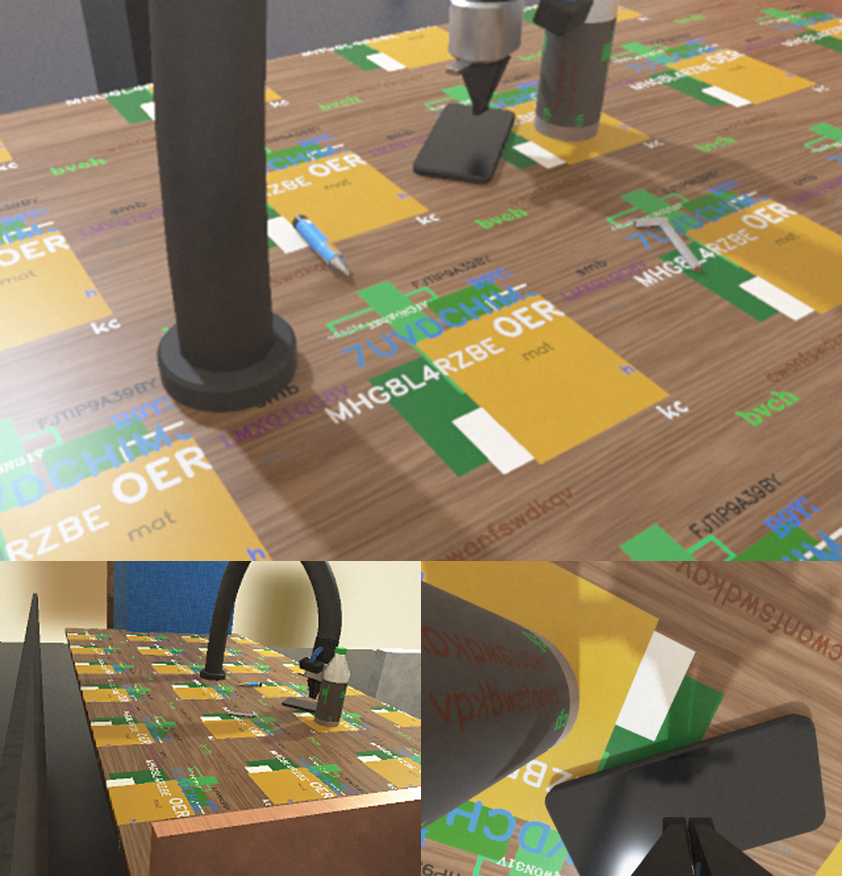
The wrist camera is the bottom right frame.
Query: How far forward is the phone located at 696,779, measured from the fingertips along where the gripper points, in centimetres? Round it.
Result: 3 centimetres
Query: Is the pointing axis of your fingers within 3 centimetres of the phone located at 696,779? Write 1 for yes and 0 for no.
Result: 1
